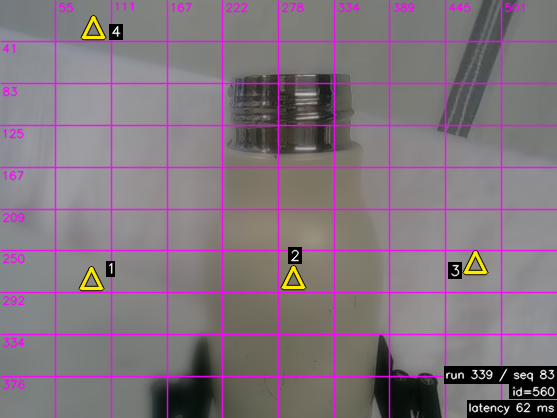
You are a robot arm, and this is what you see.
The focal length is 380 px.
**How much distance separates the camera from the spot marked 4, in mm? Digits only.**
913

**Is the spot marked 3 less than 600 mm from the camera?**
Yes

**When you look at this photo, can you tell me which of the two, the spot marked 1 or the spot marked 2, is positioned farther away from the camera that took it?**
spot marked 1

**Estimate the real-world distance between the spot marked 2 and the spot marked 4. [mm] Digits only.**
1014

